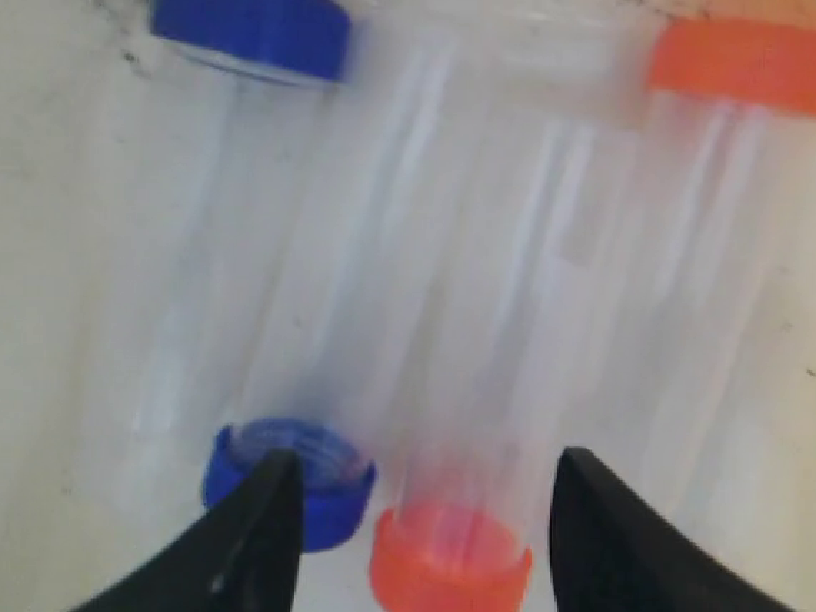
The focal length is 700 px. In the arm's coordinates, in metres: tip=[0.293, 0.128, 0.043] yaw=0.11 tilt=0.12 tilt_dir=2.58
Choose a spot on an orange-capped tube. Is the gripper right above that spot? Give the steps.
Orange-capped tube: at (448, 571)
Spot straight below the gripper: (446, 393)
Gap right in the image ≈ 0.003 m
Gap up in the image ≈ -0.028 m
Image right, in the arm's axes = (cos(yaw), sin(yaw)) = (cos(0.11), sin(0.11)) = (0.994, 0.110)
Image up, in the arm's axes = (-sin(yaw), cos(yaw)) = (-0.110, 0.994)
Move = gap right · image right + gap up · image up = 0.003 · (0.994, 0.110) + (-0.028) · (-0.110, 0.994) = (0.006, -0.028) m
Target = tip + move = (0.293, 0.128) + (0.006, -0.028) = (0.299, 0.100) m
Distance to move = √(0.006² + (-0.028)²) = 0.029 m
Lined up (within 0.02 m)? 0.029 ≥ 0.02, so no
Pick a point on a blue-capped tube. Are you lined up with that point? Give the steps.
Blue-capped tube: at (317, 494)
Spot straight below the gripper: (446, 393)
Gap right in the image ≈ -0.023 m
Gap up in the image ≈ -0.012 m
Image right, in the arm's axes = (cos(yaw), sin(yaw)) = (cos(0.11), sin(0.11)) = (0.994, 0.110)
Image up, in the arm's axes = (-sin(yaw), cos(yaw)) = (-0.110, 0.994)
Move = gap right · image right + gap up · image up = -0.023 · (0.994, 0.110) + (-0.012) · (-0.110, 0.994) = (-0.022, -0.014) m
Target = tip + move = (0.293, 0.128) + (-0.022, -0.014) = (0.271, 0.114) m
Distance to move = √((-0.022)² + (-0.014)²) = 0.026 m
Lined up (within 0.02 m)? 0.026 ≥ 0.02, so no
